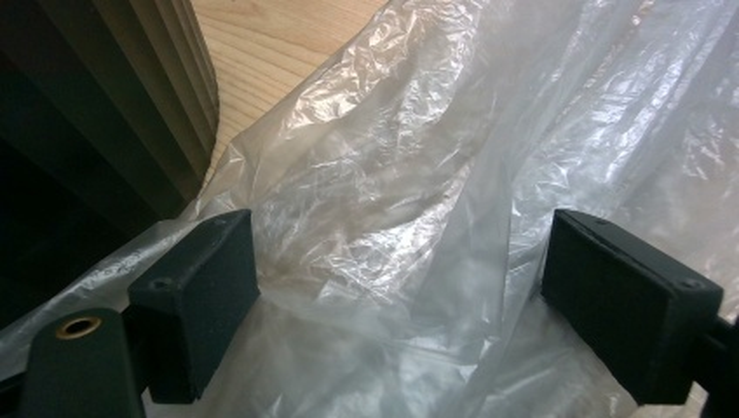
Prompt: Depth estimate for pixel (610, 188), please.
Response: 10.1 cm

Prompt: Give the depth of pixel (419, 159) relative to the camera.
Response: 12.0 cm

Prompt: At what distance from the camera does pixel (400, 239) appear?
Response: 10.8 cm

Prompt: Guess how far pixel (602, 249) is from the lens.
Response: 7.0 cm

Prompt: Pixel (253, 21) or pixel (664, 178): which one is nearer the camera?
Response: pixel (664, 178)

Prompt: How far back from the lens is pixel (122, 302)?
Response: 8.0 cm

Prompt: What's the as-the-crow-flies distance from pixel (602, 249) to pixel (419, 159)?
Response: 6.1 cm

